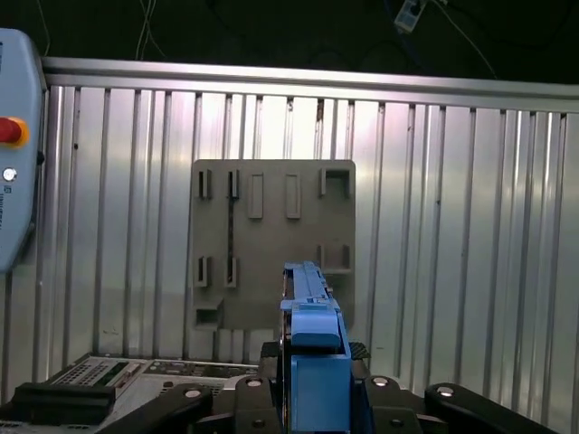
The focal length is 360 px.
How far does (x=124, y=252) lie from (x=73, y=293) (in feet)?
0.287

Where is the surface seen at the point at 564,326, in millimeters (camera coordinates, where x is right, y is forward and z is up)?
(366, 468, -139)

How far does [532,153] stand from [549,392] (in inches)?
12.49

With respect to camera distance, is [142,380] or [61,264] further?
[61,264]

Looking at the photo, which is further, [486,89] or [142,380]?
[486,89]

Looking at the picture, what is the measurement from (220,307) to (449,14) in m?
1.377

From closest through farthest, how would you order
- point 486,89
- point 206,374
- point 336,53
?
point 206,374 < point 486,89 < point 336,53

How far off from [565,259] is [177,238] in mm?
511

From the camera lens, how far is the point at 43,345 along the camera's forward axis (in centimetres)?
47.2

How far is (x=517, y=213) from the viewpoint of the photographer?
0.468m

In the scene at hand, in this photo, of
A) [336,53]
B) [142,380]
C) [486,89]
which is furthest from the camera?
[336,53]

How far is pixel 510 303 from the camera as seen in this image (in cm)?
46.8

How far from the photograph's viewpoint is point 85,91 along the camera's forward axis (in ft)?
1.533

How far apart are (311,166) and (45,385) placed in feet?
1.198

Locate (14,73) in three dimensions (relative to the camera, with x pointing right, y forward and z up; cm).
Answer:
(-32.8, 42.6, 17.7)

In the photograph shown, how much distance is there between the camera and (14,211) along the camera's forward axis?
0.431 metres

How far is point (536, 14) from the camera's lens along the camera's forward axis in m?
1.305

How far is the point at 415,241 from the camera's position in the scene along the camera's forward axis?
1.540 feet

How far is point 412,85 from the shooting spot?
1.525ft

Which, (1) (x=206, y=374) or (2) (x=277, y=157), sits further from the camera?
(2) (x=277, y=157)

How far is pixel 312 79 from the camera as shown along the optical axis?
1.527 ft

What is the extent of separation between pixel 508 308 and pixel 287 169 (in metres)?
0.344

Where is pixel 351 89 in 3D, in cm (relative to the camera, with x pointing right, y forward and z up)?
(8.4, 46.7, 17.1)
